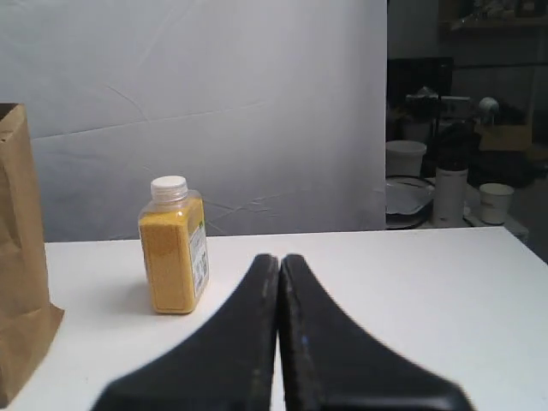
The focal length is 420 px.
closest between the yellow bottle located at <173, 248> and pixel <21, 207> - pixel <21, 207>
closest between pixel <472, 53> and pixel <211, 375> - pixel <211, 375>
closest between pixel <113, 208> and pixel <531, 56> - pixel <113, 208>
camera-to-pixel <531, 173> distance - 3.4 metres
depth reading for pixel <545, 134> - 3.8 metres
